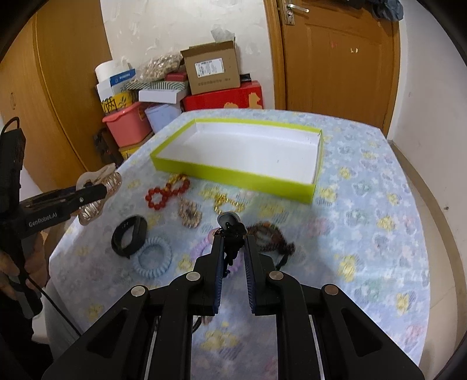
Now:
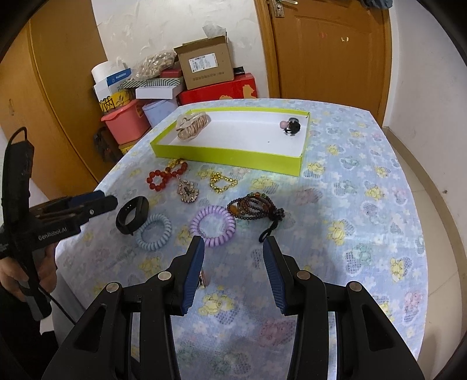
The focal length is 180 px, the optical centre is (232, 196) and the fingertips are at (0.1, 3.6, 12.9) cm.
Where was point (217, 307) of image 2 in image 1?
[220, 344]
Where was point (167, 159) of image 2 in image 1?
[168, 173]
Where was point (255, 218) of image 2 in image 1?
[264, 250]
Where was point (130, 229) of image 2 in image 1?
[127, 253]
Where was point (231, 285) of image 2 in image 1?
[236, 321]
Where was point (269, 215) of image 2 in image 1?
[279, 249]
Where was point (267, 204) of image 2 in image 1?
[276, 235]
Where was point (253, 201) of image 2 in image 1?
[262, 231]
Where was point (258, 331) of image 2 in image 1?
[262, 367]
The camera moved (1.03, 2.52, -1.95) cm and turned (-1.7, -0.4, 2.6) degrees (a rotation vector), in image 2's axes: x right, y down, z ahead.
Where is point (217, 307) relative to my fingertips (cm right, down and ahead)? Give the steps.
Match in image 1: (220, 344)
Lens distortion: too large to triangulate
Depth by eye ≈ 14.4 cm
Right of the camera ≈ -1.4 cm
Down from the camera ≈ 10.4 cm
From the fingertips = (right, down, depth) - fingertips = (-1.4, 10.4, 14.4) - (0.1, 3.6, 12.9) = (-1.5, 6.8, 1.5) cm
Between the fingers? no
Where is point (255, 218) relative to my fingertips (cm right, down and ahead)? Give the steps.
Match in image 1: (264, 250)
Lens distortion: too large to triangulate
Depth by eye ≈ 20.0 cm
Right of the camera = (x - centre x) · depth / focal length = (255 - 232) · 20.0 / 180 = 2.6 cm
Down from the camera = (y - centre y) · depth / focal length = (218 - 196) · 20.0 / 180 = 2.4 cm
From the fingertips = (right, down, depth) - fingertips = (2.6, 2.4, 20.0) - (0.1, 3.6, 12.9) = (2.5, -1.2, 7.1) cm
Between the fingers? no
